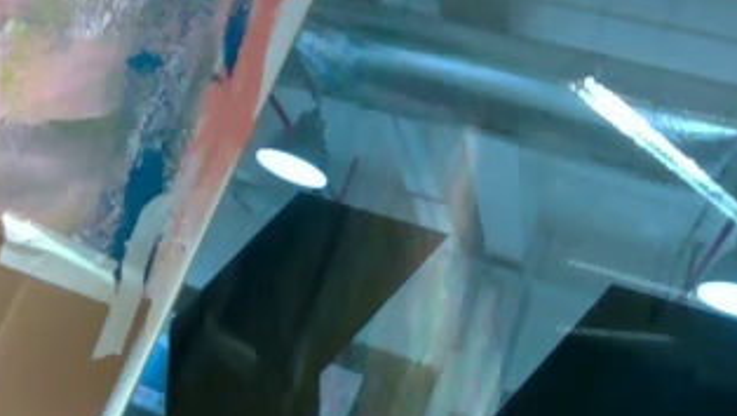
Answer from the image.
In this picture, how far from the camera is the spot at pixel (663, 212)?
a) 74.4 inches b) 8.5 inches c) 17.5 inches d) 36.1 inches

d

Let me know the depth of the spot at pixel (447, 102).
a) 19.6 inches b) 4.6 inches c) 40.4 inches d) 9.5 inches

c

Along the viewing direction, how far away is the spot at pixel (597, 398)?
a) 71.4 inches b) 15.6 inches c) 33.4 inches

c

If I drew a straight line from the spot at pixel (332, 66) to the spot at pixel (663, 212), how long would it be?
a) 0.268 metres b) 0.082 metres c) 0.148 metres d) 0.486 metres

d

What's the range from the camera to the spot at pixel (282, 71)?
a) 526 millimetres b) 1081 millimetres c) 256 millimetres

b

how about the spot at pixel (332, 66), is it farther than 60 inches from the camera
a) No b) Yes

a

